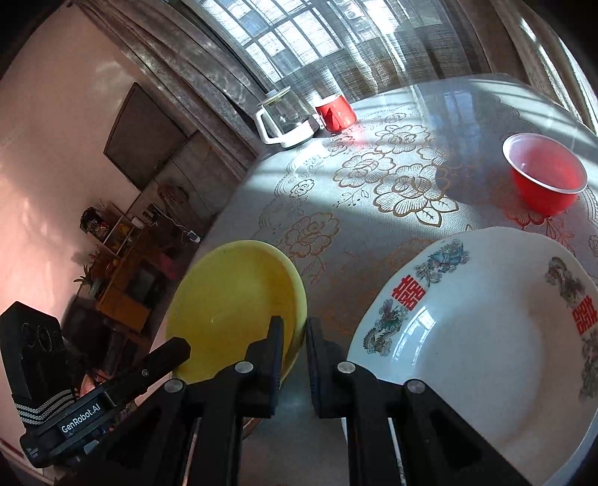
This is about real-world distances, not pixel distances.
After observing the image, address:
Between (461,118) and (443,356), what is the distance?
43.8 centimetres

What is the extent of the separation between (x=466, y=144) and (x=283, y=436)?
0.455 metres

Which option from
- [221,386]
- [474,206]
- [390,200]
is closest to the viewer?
[221,386]

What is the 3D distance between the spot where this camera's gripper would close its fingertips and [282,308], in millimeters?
29

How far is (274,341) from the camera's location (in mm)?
96

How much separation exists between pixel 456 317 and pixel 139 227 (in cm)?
307.3

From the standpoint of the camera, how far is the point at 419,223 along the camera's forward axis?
232 mm

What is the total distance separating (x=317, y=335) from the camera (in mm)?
99

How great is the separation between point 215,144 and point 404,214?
123.1 cm

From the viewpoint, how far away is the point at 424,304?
144 mm

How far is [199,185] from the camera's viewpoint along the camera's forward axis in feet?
5.262

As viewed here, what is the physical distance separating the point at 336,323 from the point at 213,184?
5.316ft

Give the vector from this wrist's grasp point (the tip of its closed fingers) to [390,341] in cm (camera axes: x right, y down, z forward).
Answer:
(6.5, 1.9, 1.2)

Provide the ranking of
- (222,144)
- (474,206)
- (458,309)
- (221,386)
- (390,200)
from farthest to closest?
(222,144)
(390,200)
(474,206)
(458,309)
(221,386)

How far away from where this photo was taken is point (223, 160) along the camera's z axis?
1.271 metres

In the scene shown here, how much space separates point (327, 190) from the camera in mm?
379

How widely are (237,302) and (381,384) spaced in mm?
132

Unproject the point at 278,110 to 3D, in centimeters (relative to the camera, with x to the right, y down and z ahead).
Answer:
(-4.6, -42.6, 55.1)

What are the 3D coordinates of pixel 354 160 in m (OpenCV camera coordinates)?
(0.113, -0.186, 0.389)

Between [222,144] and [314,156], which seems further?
[222,144]

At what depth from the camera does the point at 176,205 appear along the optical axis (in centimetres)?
176.6

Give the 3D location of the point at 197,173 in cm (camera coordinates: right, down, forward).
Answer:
(-71.3, -64.7, 150.9)

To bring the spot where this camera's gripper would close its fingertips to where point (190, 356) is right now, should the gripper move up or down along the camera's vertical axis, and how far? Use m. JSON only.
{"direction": "down", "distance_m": 0.036}

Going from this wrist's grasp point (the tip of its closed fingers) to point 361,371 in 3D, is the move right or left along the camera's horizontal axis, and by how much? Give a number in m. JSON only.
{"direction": "right", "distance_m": 0.023}

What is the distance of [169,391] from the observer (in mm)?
60

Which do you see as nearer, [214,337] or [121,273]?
[214,337]

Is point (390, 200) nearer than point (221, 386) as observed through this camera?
No
